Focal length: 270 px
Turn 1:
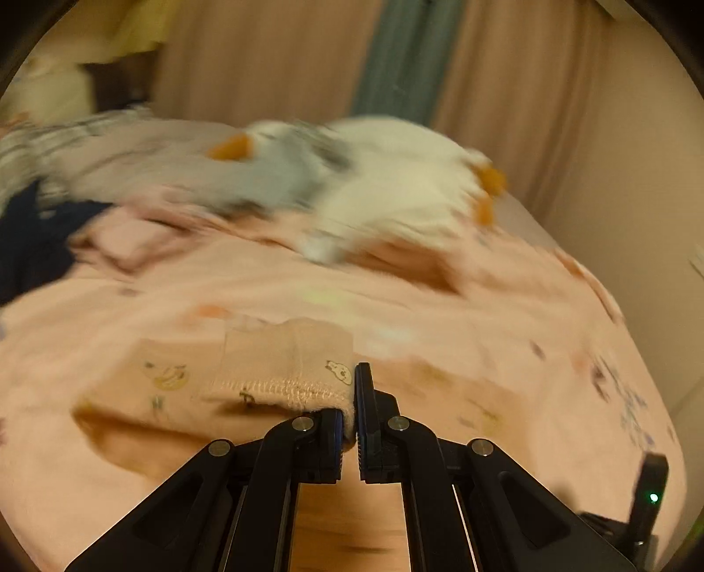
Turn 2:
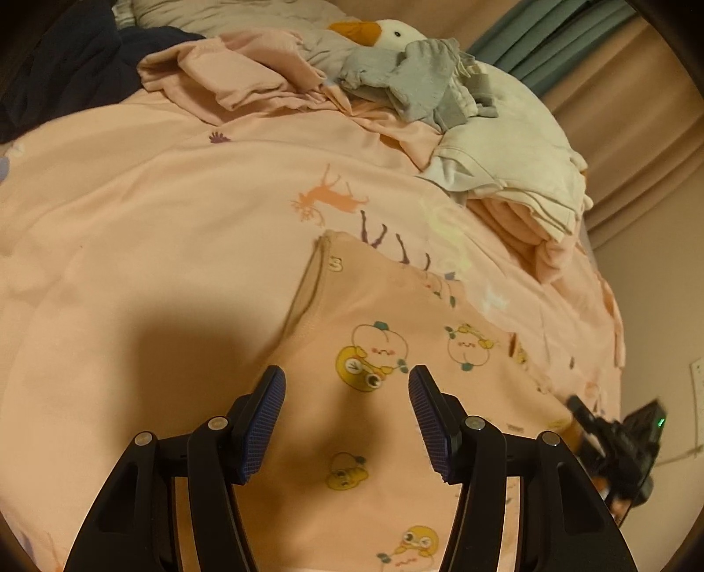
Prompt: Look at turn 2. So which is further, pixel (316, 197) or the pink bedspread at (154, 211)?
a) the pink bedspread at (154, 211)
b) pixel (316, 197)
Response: b

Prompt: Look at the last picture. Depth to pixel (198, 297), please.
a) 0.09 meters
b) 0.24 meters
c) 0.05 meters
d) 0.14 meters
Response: d

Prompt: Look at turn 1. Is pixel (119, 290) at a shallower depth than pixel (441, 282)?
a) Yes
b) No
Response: a

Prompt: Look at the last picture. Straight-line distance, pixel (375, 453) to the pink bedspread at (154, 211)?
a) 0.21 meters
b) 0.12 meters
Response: a

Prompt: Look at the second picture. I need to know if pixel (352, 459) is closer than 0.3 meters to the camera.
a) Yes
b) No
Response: a

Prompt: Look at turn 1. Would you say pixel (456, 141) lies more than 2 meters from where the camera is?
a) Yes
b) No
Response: b

